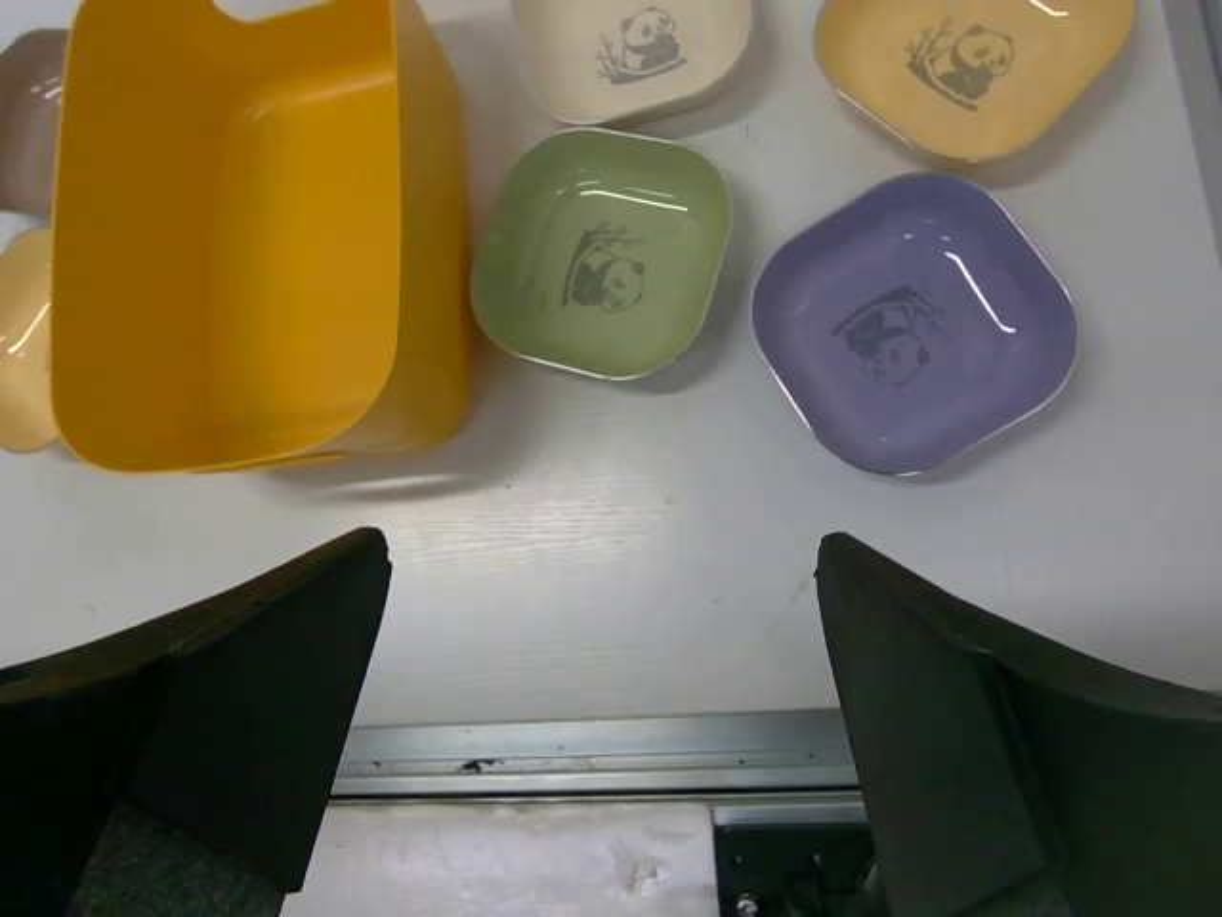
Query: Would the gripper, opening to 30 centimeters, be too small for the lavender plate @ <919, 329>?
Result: no
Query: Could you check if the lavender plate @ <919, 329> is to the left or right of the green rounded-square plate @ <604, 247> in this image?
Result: right
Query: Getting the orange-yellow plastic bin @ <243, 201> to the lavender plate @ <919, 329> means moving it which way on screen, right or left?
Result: right
